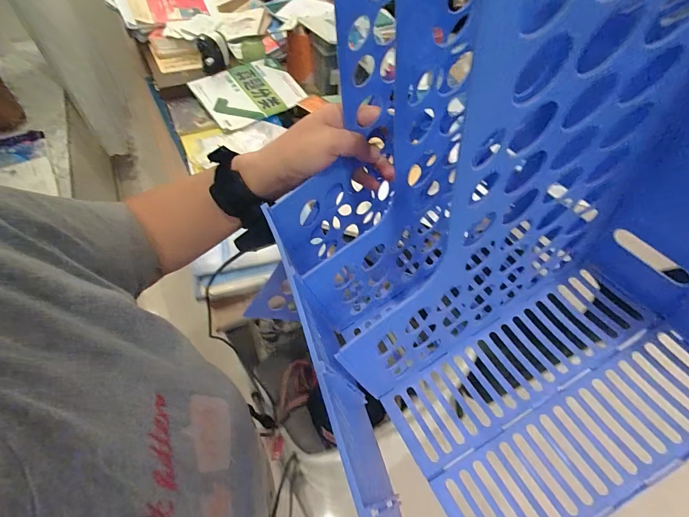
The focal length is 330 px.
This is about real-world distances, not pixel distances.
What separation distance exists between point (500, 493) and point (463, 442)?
0.042 metres

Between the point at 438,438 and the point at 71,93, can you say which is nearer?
the point at 438,438

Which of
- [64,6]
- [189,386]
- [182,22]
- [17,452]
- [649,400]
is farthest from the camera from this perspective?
[64,6]

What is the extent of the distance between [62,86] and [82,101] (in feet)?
0.264

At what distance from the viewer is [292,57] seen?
117.4 centimetres

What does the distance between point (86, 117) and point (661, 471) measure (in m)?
2.103

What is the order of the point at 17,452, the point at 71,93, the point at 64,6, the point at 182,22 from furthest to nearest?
1. the point at 71,93
2. the point at 64,6
3. the point at 182,22
4. the point at 17,452

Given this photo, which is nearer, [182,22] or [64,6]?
[182,22]

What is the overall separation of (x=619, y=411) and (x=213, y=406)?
1.075 feet

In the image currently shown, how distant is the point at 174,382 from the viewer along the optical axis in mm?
235

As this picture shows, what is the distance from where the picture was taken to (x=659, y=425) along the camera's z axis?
0.262 m

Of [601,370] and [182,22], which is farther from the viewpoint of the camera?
[182,22]

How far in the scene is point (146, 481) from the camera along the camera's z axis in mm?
183

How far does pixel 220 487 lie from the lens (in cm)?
22.6

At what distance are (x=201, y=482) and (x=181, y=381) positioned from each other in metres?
0.067

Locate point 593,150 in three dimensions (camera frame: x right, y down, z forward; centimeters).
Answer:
(14.9, -6.4, 19.9)

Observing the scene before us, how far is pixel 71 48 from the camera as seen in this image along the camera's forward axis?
1313 millimetres

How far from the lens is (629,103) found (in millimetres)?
177

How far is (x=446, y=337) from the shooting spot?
324 millimetres

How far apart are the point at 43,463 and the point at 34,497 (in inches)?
0.49

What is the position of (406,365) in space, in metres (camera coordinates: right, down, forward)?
(0.061, 0.104, 0.325)

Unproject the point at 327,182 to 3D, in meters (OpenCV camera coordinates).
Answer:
(-0.017, -0.075, 0.327)

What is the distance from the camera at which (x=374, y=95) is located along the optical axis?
0.292m
